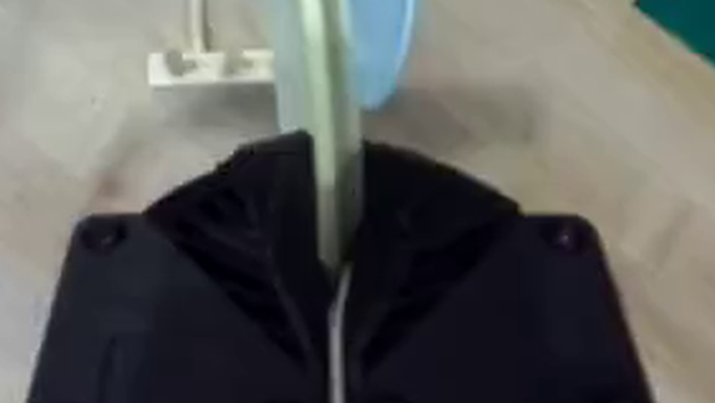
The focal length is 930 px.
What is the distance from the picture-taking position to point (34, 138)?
453 mm

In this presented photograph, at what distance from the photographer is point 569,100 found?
19.66 inches

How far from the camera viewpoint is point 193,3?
0.456 m

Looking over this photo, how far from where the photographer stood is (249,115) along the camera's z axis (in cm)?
47.0

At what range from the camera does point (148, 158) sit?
0.464 meters

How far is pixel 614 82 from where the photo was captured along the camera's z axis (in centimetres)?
50.3

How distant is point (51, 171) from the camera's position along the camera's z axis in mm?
456

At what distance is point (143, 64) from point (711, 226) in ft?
1.042

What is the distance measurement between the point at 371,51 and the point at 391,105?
8.5 centimetres

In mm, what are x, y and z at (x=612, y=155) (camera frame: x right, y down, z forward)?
(137, -25, 506)

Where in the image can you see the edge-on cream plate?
[310,82]

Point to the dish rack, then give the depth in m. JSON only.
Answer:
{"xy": [199, 3], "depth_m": 0.457}

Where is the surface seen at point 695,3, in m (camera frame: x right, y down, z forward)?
(0.185, -0.109, 0.506)

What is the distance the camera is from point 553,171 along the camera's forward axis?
19.72 inches

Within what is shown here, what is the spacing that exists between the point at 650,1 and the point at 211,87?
0.242 metres
